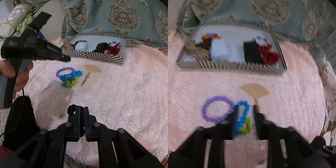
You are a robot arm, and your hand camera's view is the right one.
(1) Distance from the point at (210, 46) to the point at (251, 52) (inches)? Tell me briefly.
Solution: roughly 4.8 inches
(2) farther from camera: the point at (210, 46) than the point at (277, 81)? True or false?
Solution: false
(3) Say which is nearer to the lens: the point at (267, 97) or the point at (289, 90). Tell me briefly.
Solution: Looks like the point at (267, 97).
(4) how far away is the pink quilted cloth at (291, 103) from the camera in this shot
In inches, please. Answer in a sentence.
Solution: I'd say 8.4 inches.
(5) Would you say the point at (251, 52) sits under 6.6 inches away from the camera? True or false?
Solution: false
